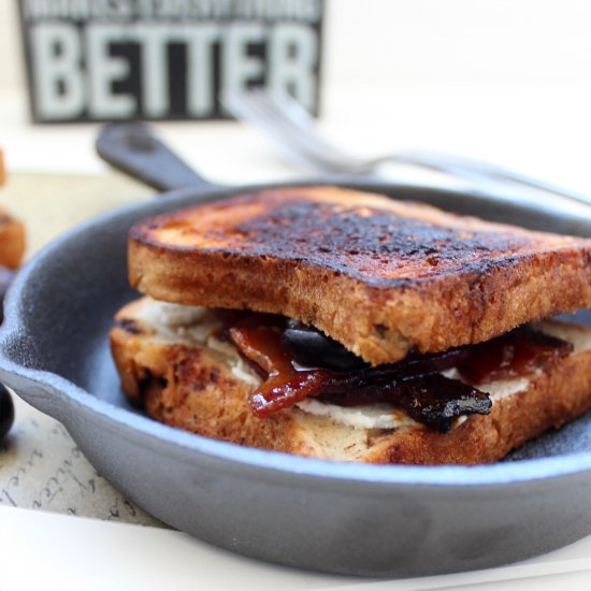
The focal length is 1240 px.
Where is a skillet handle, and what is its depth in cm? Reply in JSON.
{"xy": [146, 158], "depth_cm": 44.9}
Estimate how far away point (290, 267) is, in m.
0.31
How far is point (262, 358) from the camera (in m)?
0.32
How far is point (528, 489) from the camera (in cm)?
25.6
